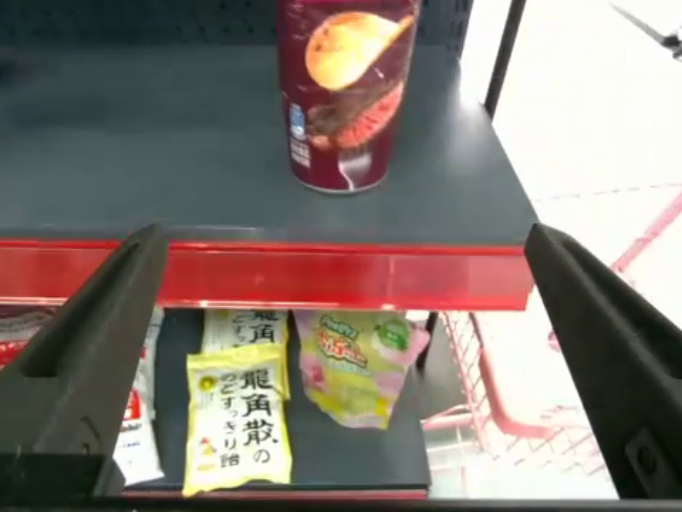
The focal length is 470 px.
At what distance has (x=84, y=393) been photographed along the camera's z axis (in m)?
0.07

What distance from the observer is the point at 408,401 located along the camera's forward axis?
0.68 m

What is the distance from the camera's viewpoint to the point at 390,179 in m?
0.31

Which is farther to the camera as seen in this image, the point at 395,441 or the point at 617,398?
the point at 395,441

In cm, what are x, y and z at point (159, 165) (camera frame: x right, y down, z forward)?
(-12.4, -6.2, 31.1)

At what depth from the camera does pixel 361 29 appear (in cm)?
23.0

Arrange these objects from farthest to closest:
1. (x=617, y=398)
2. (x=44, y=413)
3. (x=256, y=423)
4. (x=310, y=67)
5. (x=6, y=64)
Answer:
(x=256, y=423)
(x=6, y=64)
(x=310, y=67)
(x=617, y=398)
(x=44, y=413)

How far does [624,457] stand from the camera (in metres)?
0.09

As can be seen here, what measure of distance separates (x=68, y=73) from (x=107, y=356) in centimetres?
44.2

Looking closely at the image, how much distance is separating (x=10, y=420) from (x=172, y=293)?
20.5cm

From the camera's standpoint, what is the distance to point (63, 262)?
0.25 meters

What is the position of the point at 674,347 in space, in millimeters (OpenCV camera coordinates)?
(58, 16, 85)

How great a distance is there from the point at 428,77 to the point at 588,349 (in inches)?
15.10

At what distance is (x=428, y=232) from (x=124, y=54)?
0.38 meters

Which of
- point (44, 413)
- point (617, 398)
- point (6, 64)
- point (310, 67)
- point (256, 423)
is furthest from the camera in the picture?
point (256, 423)

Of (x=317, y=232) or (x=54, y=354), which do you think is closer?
(x=54, y=354)

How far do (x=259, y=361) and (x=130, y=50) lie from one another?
416mm

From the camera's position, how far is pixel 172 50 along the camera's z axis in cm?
46.5

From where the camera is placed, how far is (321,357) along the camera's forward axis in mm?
569

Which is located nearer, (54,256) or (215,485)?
(54,256)

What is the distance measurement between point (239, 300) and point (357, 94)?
13.3 cm

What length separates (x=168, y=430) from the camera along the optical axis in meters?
0.59

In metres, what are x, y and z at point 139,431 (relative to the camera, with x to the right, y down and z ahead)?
(-0.245, 0.213, 0.548)
